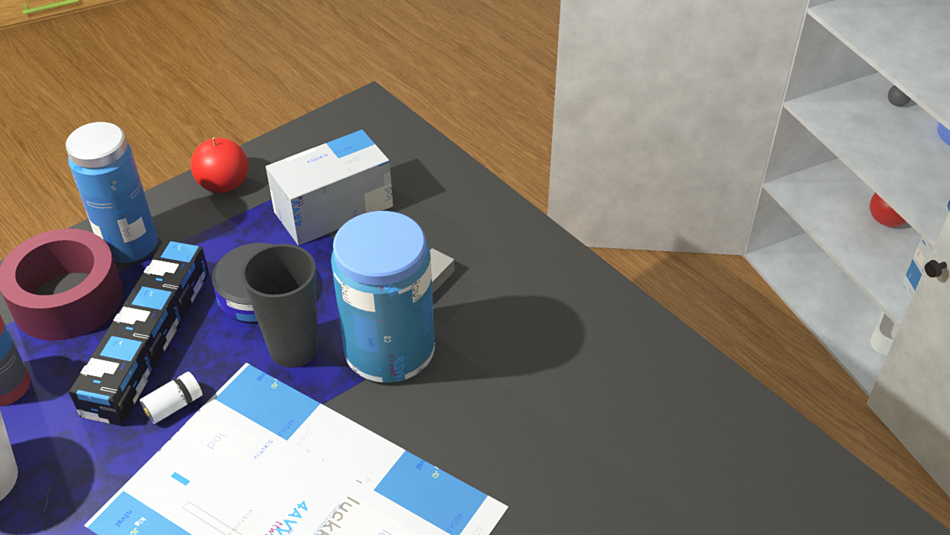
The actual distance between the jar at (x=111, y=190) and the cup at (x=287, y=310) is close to two hundred thirty-eight millimetres.
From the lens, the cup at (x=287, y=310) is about nine hundred seventy millimetres away.
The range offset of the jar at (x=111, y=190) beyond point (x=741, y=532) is one hundred forty-four millimetres.
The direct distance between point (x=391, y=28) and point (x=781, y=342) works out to one thousand three hundred eighteen millimetres.
